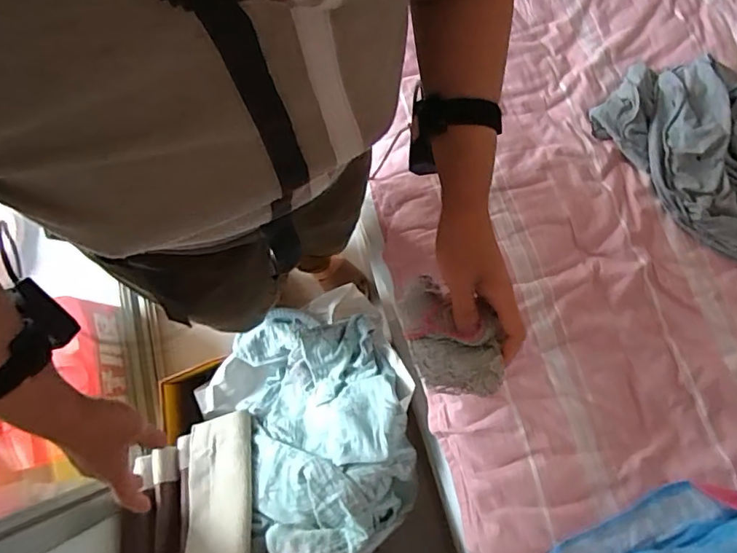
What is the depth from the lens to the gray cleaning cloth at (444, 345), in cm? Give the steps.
Edge pixels: (428, 275), (428, 390)
Actual size parallel to the image plane ~ 10.1 cm
Apparent size = 390 - 275 = 115 px
Focal length ~ 510 px
Depth = focal length * actual size / apparent size = 510 * 10.1 / 115 = 44.8 cm
